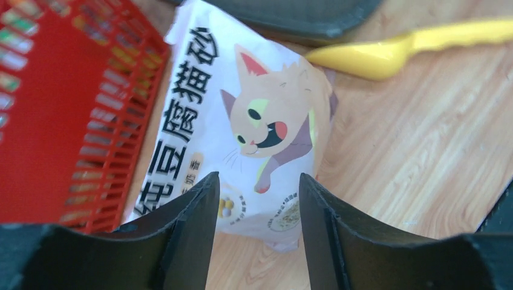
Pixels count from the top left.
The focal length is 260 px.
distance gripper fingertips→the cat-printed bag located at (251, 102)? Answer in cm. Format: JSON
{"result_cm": 9.2}
